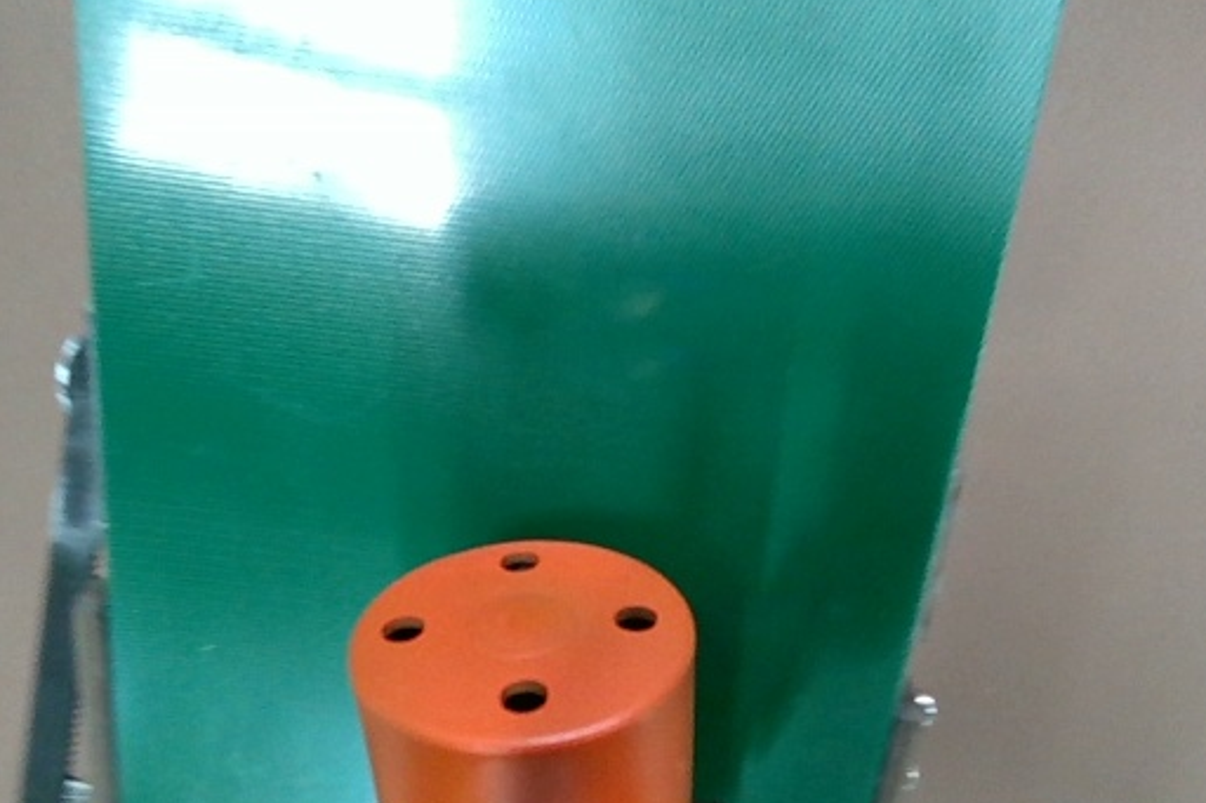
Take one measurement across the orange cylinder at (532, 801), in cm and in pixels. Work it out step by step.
Actual span ≈ 4.1 cm
Opposite edges: (380, 801), (688, 801)
Span in the image = 688 - 380 = 308 px
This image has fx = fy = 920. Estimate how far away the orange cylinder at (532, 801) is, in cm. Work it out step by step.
Depth = focal length × actual span / span in the image = 920 × 4.1 / 308 = 12.2 cm
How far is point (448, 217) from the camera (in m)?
0.14
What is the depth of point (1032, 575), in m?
0.23
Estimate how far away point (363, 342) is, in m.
0.15
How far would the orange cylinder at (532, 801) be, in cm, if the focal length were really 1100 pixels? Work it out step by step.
Depth = focal length × actual span / span in the image = 1100 × 4.1 / 308 = 14.6 cm
